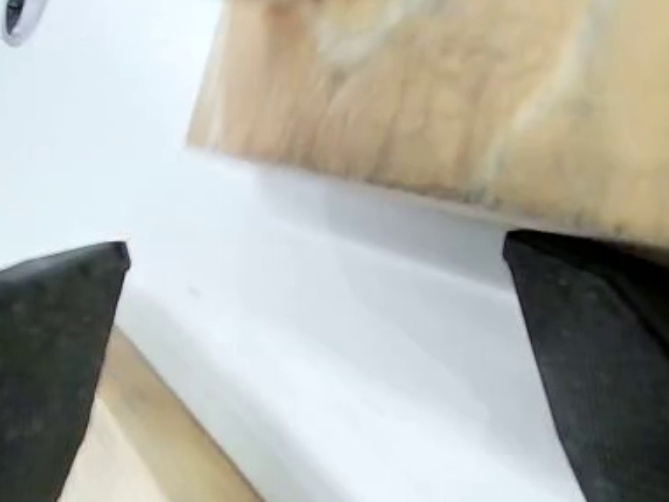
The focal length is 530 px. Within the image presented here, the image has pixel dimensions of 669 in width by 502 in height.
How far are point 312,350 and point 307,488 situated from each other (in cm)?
3.4

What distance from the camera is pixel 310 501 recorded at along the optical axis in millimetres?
134

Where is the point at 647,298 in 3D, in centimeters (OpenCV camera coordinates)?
(3.6, 0.5, 6.7)

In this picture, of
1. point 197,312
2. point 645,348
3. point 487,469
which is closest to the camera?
point 645,348

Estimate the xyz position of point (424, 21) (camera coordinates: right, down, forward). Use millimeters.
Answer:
(15, -38, 89)

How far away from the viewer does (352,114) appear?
9.9 cm

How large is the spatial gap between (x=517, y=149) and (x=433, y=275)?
1.95 inches

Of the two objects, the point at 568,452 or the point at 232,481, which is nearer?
the point at 568,452

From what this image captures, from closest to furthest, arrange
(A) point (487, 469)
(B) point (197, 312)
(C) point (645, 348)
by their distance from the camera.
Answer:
(C) point (645, 348) < (A) point (487, 469) < (B) point (197, 312)

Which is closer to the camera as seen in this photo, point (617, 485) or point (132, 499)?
point (617, 485)

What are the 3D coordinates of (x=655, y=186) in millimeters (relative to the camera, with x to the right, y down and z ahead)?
(39, -8, 70)

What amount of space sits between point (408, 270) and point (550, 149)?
0.056m

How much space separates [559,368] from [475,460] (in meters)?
0.041

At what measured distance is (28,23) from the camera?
0.982ft

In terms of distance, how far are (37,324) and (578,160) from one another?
0.074m

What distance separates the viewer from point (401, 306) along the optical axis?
0.411 ft

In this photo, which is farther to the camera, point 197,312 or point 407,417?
point 197,312

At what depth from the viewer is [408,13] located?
0.300 ft

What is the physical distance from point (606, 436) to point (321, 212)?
0.088 metres

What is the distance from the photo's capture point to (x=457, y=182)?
81 mm

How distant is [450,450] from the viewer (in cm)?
11.4

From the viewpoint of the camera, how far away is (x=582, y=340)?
0.074m

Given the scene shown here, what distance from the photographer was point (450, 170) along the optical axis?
0.081m
